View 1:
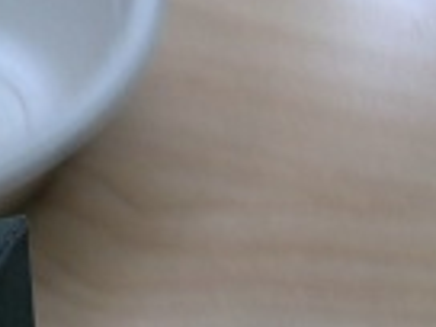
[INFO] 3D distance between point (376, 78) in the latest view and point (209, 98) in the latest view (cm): 5.2
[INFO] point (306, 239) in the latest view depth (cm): 17.5
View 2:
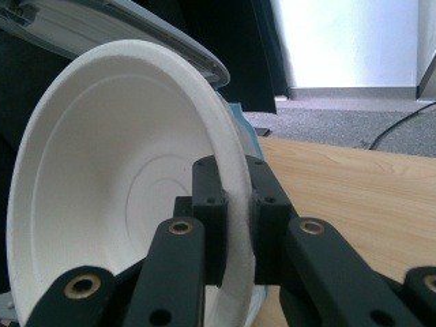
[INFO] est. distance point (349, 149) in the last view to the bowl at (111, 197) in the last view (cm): 46.7
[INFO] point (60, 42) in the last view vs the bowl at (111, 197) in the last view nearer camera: bowl at (111, 197) in the last view
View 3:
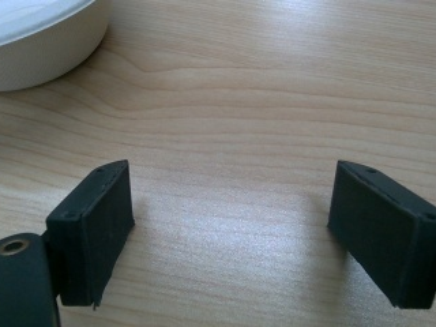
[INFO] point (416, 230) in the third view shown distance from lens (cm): 6.2
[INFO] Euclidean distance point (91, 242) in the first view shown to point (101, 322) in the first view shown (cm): 2.3
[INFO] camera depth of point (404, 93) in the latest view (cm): 14.0
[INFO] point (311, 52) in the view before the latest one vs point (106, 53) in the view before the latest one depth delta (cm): 171.6
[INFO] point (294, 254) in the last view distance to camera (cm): 10.3
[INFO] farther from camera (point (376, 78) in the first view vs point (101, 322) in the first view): point (376, 78) in the first view
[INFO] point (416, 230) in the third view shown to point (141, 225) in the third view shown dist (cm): 8.1
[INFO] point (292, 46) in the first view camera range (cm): 22.5
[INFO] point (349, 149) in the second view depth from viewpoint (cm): 54.4
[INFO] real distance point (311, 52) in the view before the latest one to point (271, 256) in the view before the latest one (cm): 200.0
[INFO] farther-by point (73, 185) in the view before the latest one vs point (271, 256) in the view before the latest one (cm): 11.1
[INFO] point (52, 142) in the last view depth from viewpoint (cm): 12.1
